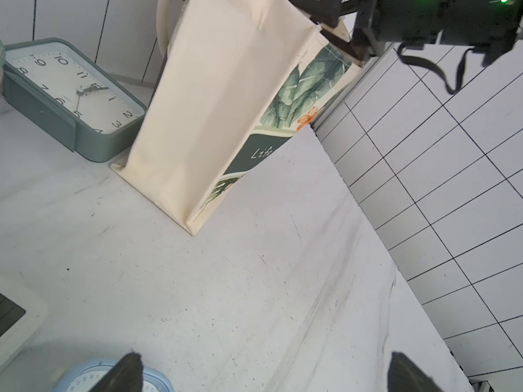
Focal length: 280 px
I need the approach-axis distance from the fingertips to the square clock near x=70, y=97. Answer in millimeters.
280 millimeters

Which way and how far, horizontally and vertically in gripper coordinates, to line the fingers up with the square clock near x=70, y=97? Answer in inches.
8.5 inches to the left, 1.8 inches up

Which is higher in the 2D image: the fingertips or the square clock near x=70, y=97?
the square clock near x=70, y=97

